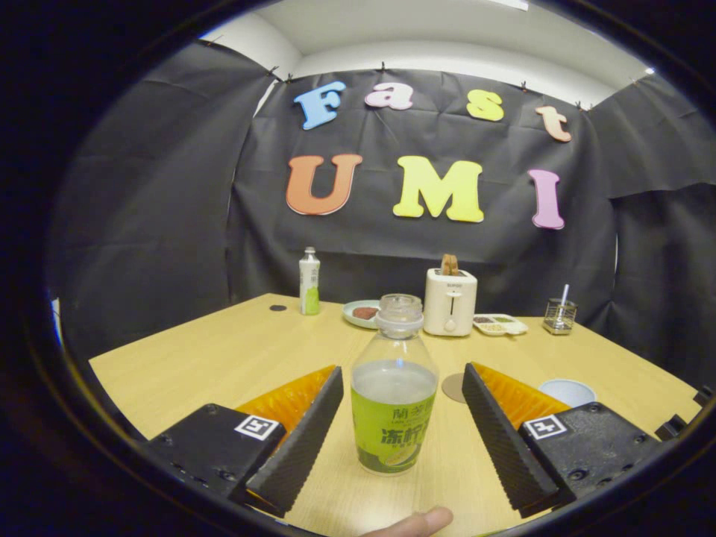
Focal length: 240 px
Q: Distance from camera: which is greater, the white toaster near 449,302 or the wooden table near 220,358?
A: white toaster
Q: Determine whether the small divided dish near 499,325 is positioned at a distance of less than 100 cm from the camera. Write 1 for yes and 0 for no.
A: 1
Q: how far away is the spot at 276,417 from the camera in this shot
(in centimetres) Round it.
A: 9
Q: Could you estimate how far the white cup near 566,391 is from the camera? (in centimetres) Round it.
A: 15
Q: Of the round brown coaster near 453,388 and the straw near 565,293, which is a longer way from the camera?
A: straw
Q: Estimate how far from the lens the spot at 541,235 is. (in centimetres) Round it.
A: 73
